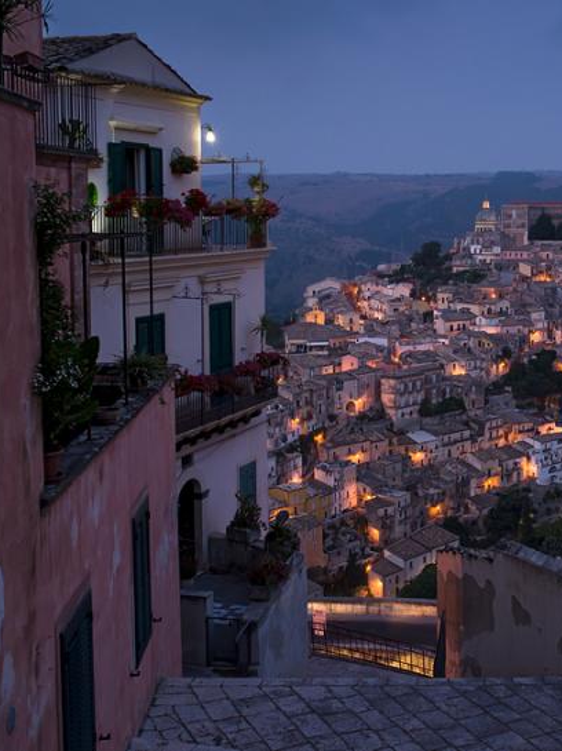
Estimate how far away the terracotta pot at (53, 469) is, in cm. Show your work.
Endpoints: (53, 450), (54, 484)
Physical size ≈ 14.5 cm
Size in the image = √((54 - 53)² + (484 - 450)²) = 34 px
Focal length ≈ 1250 px
Distance from the camera = focal length × physical size / size in the image = 1250 × 14.5 / 34 = 533.1 cm
